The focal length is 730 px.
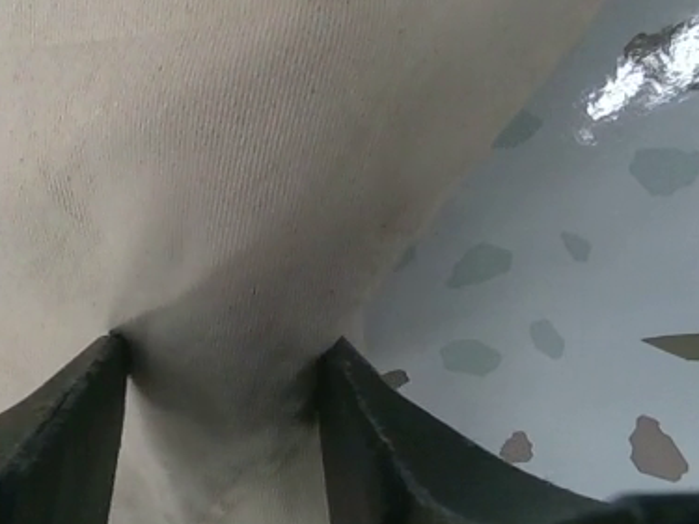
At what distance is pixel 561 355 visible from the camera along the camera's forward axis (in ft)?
0.632

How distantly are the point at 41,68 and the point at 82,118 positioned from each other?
0.53 inches

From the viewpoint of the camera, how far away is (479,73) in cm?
14.1

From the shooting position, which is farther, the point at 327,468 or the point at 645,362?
the point at 645,362

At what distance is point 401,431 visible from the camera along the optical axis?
9.7cm

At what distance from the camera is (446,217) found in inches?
7.20

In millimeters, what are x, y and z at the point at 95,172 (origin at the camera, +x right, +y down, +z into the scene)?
(-49, -17, 136)

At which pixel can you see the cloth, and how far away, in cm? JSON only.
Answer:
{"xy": [122, 53], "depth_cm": 12.8}

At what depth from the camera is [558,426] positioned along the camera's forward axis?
202 millimetres

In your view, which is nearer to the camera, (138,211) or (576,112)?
(138,211)

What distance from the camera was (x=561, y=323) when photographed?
0.189 meters

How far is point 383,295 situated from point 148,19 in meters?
0.098

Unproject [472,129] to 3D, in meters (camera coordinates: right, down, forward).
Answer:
(0.025, -0.027, 0.151)

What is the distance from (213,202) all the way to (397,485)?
0.068m

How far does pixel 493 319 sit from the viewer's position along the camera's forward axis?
0.192m

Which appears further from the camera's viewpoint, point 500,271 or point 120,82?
point 500,271

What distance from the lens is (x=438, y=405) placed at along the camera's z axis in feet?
0.679

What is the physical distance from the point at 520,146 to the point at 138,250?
91mm
